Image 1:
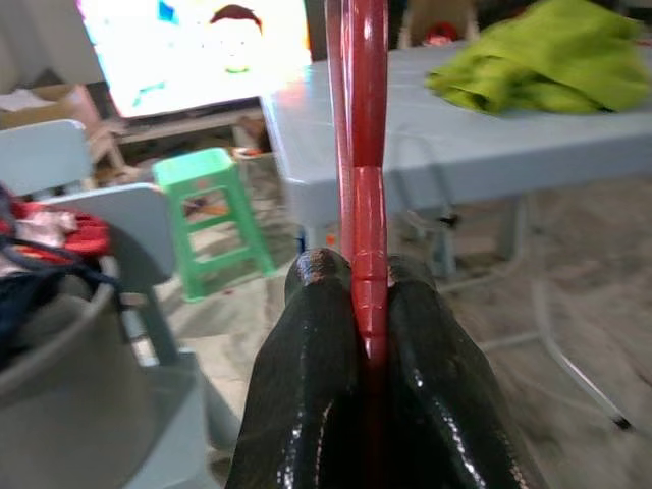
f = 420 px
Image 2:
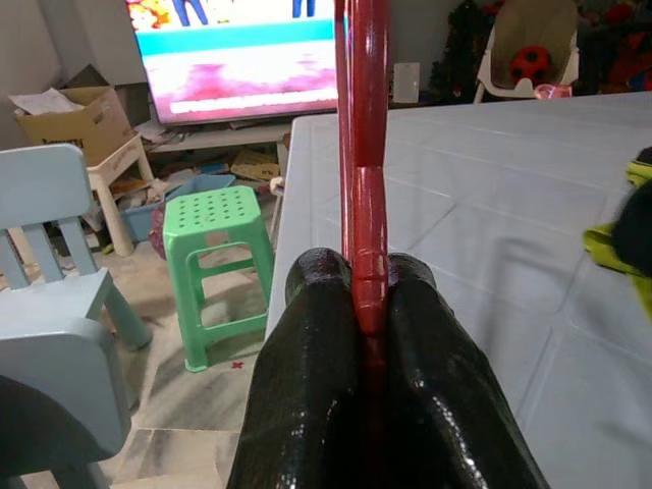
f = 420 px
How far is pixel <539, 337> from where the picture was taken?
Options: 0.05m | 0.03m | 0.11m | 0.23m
0.23m
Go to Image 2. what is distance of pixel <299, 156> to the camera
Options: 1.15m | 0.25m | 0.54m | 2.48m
0.54m
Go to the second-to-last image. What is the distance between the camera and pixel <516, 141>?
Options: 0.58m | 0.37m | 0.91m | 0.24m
0.37m
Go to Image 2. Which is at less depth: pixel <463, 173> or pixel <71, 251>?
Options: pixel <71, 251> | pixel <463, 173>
pixel <463, 173>
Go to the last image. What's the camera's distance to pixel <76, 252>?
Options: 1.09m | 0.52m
1.09m
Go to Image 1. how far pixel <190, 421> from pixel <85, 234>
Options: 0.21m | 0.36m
0.36m
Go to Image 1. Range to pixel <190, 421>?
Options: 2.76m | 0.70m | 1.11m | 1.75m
0.70m
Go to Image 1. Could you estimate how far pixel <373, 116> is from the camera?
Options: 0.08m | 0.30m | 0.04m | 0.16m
0.08m
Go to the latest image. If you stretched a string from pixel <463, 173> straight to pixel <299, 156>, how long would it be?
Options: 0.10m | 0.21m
0.21m
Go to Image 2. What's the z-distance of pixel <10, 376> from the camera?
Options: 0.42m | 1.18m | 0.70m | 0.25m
0.42m
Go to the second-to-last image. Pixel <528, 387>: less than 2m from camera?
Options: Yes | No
Yes
